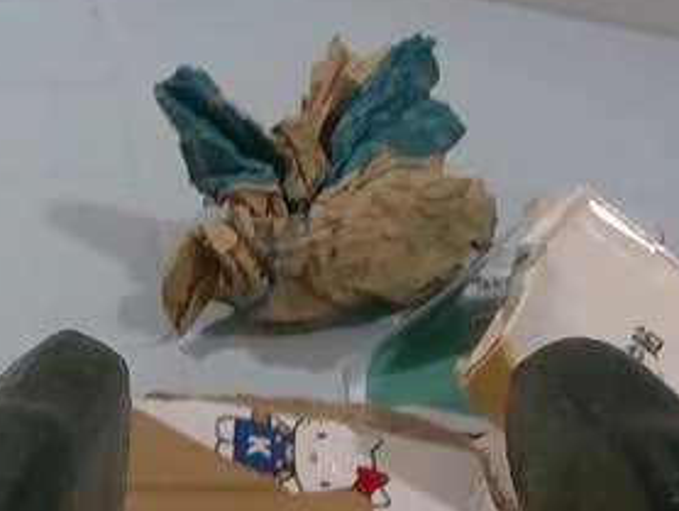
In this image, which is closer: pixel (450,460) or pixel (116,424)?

pixel (116,424)

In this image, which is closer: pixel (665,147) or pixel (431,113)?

pixel (431,113)

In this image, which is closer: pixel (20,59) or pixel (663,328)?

pixel (663,328)

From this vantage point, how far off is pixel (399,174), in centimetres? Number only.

28.1

